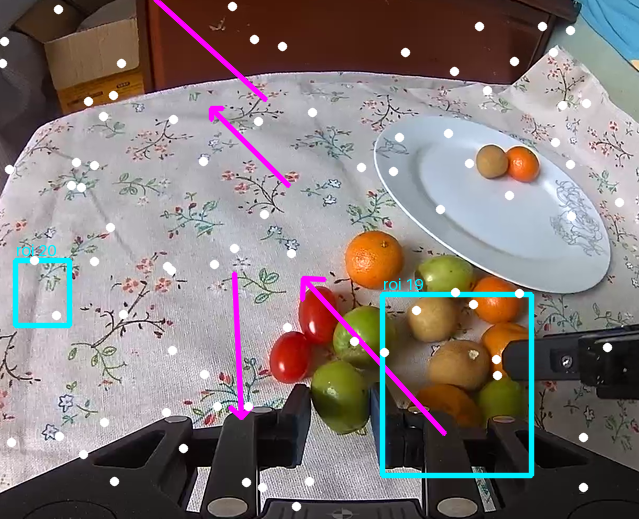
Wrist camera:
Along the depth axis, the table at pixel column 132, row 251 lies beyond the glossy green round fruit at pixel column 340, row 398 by 7.8 centimeters.
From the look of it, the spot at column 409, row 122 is 32.0 centimeters from the camera.
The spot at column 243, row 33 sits 31.7 centimeters from the camera.
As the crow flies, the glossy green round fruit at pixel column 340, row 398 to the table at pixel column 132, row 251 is 15.7 centimeters.
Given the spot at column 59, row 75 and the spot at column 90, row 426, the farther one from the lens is the spot at column 59, row 75.
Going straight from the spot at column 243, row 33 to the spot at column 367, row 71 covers 13.9 centimeters.
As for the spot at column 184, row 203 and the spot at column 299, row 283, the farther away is the spot at column 184, row 203.
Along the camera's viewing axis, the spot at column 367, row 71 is 38.4 centimeters out.
